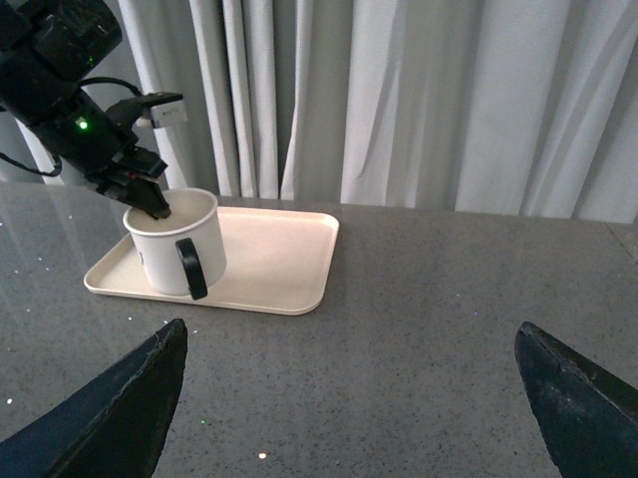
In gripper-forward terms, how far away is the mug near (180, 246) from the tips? Close to 27 centimeters.
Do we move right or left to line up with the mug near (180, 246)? The mug near (180, 246)? left.
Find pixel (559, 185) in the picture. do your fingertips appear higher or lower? The fingertips are lower in the picture.
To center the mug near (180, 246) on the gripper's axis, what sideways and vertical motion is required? It's 15 centimeters to the left and 13 centimeters down in the gripper's frame.
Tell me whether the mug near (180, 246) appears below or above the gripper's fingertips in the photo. The mug near (180, 246) appears above the gripper's fingertips in the photo.
